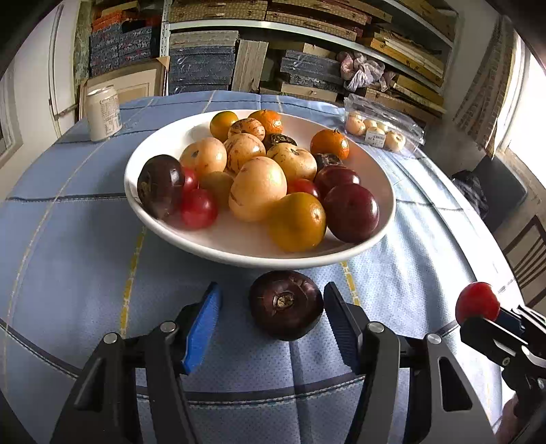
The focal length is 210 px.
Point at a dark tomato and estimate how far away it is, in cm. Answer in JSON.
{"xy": [200, 208], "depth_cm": 13.0}
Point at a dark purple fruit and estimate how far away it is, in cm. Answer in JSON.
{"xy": [287, 304], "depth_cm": 10.9}
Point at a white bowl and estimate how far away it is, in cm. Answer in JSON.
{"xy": [232, 241], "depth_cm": 14.2}
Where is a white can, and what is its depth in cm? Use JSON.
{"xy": [111, 121], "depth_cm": 22.7}
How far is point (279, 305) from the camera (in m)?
0.108
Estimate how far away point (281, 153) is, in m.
0.164
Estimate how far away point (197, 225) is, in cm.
13.3
